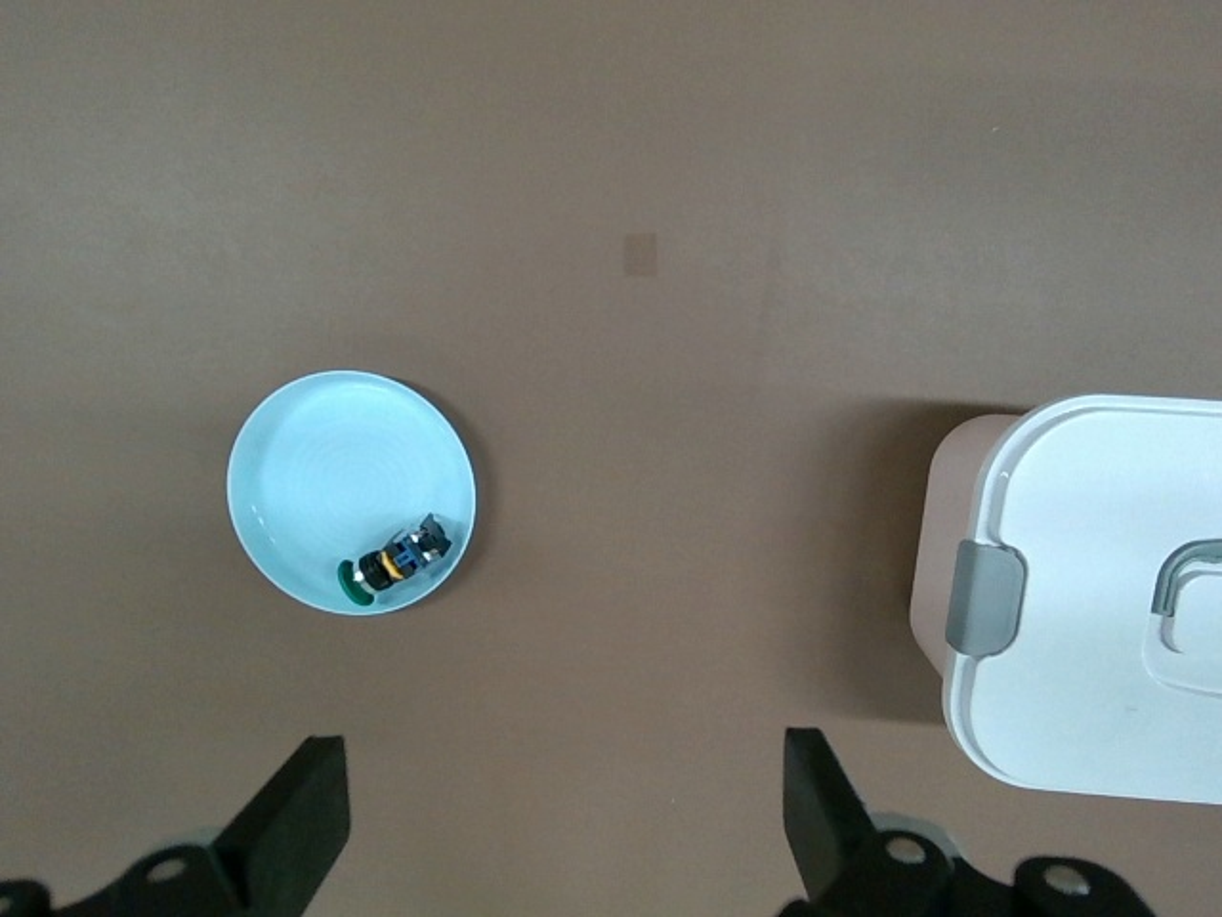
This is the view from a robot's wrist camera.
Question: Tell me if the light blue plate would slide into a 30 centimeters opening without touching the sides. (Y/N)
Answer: Y

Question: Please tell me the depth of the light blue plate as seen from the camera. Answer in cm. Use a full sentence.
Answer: Along the camera's viewing axis, the light blue plate is 55.4 centimeters out.

